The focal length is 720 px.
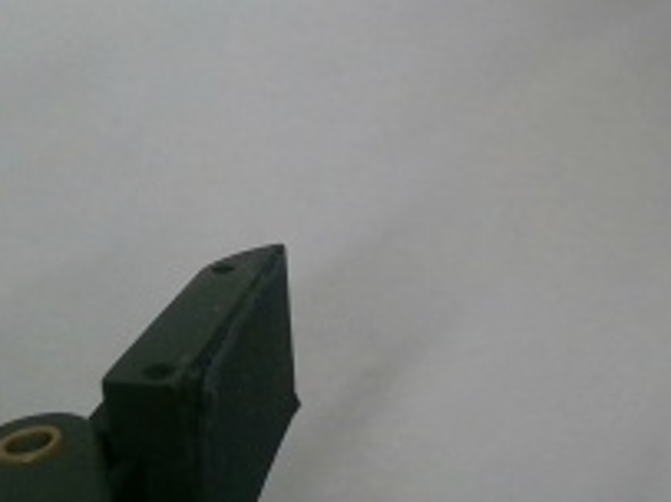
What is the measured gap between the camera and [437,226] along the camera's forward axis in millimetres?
184

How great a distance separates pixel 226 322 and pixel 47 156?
0.338 ft

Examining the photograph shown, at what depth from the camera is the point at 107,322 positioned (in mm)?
154

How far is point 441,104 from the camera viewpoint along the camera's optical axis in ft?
0.670

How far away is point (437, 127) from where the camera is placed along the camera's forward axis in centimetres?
20.0

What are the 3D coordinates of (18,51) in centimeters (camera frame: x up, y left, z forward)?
(4.6, 7.2, 18.0)

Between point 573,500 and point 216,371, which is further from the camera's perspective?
point 573,500

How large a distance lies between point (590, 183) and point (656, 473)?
8.5 cm

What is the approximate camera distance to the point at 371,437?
0.154 m

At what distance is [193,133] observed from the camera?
0.181 m

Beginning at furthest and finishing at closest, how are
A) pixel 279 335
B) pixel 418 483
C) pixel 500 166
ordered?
pixel 500 166 > pixel 418 483 > pixel 279 335

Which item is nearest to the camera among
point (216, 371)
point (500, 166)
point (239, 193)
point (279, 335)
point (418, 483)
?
point (216, 371)

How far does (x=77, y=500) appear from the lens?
0.064 m

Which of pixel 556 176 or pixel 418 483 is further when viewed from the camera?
pixel 556 176

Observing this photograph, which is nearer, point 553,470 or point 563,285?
point 553,470

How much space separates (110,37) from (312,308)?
3.36 inches

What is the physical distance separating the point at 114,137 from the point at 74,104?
0.012 meters

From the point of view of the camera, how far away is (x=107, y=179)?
6.68 inches

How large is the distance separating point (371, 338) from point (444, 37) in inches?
4.03

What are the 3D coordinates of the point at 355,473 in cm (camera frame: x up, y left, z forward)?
(-4.7, -0.4, 15.0)

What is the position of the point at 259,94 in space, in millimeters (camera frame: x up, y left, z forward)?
(40, 19, 191)

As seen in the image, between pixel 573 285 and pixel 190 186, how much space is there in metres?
0.100

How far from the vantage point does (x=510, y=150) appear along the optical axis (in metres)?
0.202
